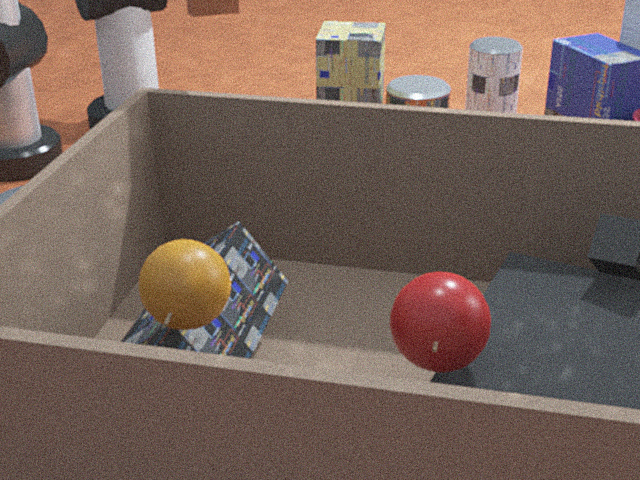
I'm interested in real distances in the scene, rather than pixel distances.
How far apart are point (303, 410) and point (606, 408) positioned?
151 millimetres

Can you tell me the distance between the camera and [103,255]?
2.562ft

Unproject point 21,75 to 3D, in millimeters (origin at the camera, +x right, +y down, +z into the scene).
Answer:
(-347, -191, 1042)

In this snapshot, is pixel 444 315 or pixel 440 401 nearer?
pixel 440 401

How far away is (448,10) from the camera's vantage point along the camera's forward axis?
1.73 metres

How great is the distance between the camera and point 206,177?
868mm

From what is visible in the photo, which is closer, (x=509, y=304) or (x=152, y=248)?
(x=509, y=304)

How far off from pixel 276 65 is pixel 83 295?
77.7cm

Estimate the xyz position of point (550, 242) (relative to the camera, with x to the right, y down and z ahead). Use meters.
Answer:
(0.210, 0.002, 0.819)

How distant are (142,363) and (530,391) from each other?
274 mm

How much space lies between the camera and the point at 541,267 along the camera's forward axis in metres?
0.75

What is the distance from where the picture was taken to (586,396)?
1.978ft

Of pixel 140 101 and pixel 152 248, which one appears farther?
pixel 152 248

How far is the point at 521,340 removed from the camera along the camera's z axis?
0.66 m

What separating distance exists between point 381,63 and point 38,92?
613mm

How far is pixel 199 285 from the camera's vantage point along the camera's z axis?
1.925ft

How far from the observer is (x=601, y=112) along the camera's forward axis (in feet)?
3.10
